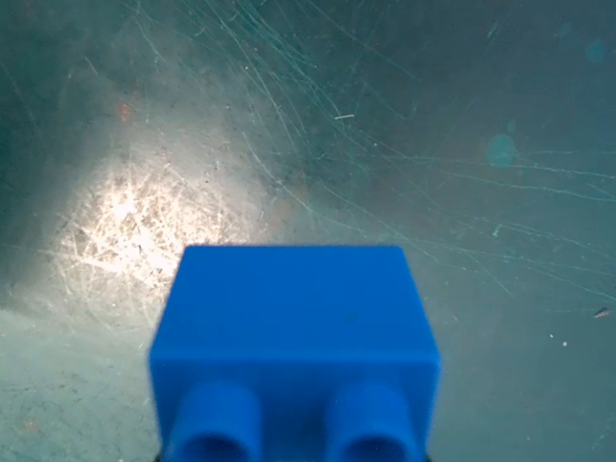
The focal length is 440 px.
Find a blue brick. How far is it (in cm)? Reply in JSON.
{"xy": [331, 301], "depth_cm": 7.0}
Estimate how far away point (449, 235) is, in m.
0.180
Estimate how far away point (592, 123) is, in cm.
17.0
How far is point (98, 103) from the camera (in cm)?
15.6
